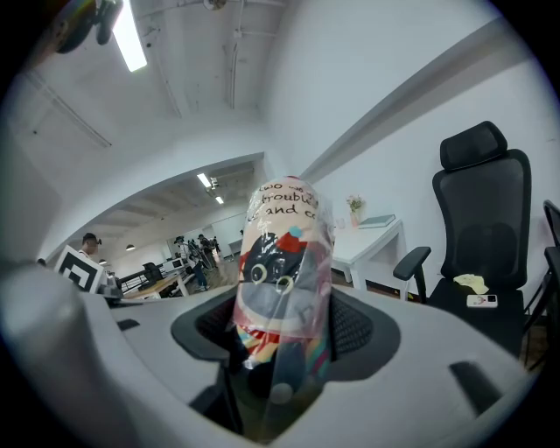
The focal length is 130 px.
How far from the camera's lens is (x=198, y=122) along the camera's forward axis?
62.72 inches

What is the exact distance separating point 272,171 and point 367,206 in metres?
1.375

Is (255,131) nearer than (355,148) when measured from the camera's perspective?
No

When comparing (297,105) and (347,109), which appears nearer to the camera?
(347,109)

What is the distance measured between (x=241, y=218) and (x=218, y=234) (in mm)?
1242

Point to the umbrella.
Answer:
[284,262]

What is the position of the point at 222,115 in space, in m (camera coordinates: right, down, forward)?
(-0.957, -1.763, 1.713)

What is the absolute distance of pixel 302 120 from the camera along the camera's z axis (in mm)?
1123

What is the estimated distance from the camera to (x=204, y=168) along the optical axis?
1691mm

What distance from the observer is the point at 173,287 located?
2526 millimetres

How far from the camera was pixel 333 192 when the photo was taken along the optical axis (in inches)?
52.92

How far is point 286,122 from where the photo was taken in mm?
1367

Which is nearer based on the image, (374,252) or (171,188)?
(374,252)

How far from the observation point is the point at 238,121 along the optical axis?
1.792 metres

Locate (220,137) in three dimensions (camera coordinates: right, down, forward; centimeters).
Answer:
(-90.9, -127.9, 170.2)

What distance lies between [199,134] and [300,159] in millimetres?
1607

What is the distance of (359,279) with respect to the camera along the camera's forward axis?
0.587 metres

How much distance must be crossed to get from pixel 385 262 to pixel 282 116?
1978 mm
